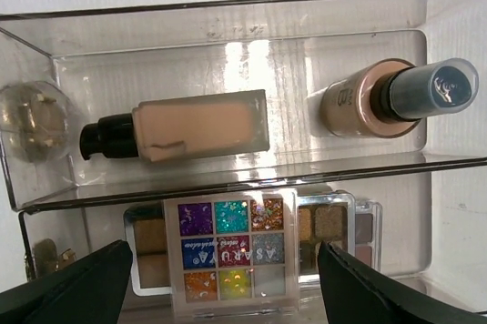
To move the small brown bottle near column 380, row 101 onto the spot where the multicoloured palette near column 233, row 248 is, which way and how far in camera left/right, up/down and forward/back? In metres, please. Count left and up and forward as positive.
+0.066, -0.069, +0.036

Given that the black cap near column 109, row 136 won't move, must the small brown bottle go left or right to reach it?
left

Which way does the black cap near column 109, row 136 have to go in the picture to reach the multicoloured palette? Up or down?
down

